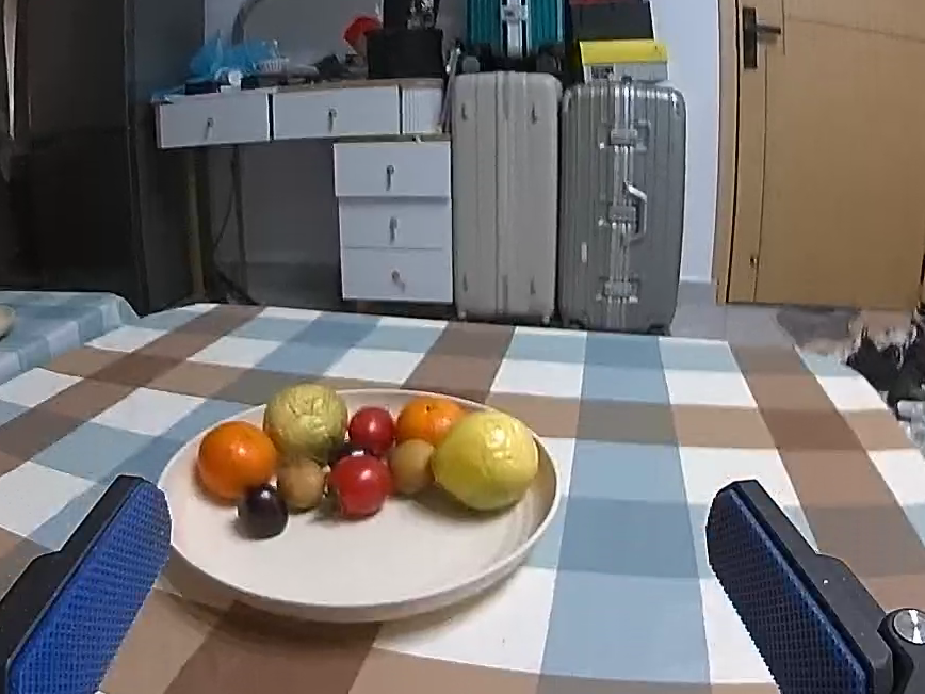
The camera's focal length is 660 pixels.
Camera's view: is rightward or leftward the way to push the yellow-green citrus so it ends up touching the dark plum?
leftward
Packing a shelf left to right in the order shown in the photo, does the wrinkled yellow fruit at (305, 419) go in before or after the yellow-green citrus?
before
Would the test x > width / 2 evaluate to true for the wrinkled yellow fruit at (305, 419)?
no
